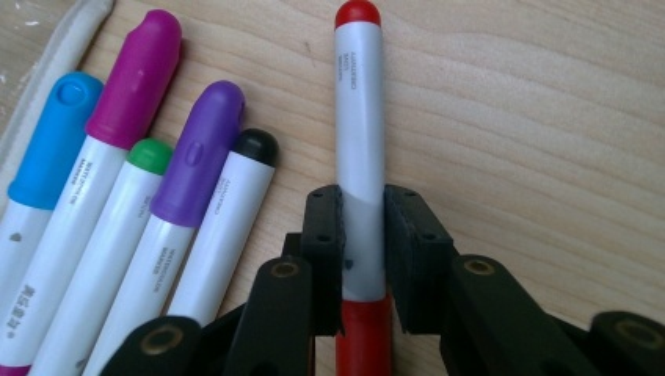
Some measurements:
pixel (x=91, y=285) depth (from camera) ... 11.0 cm.
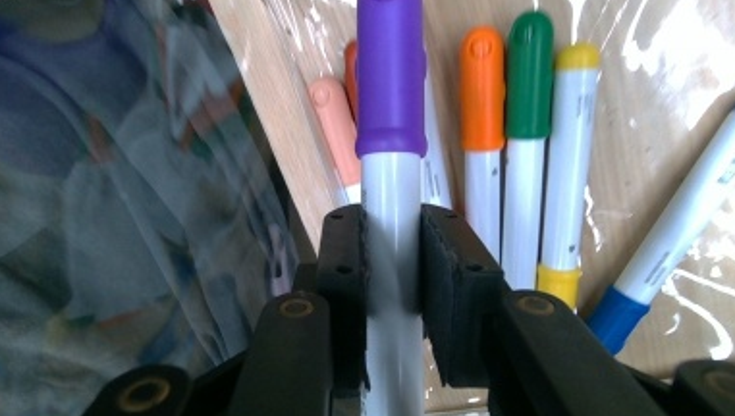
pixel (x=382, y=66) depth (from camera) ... 10.6 cm.
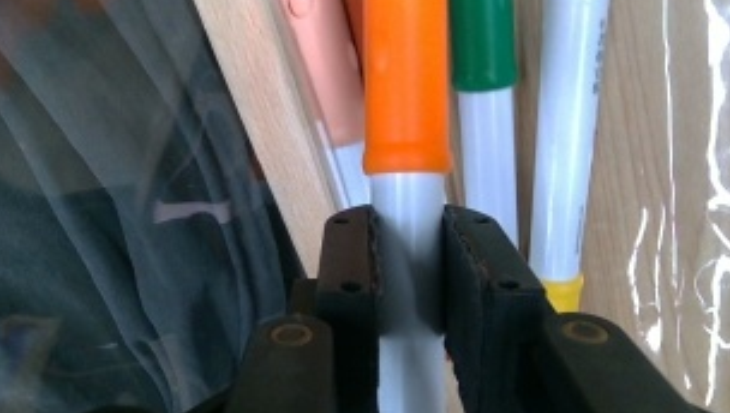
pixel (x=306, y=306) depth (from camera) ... 8.6 cm.
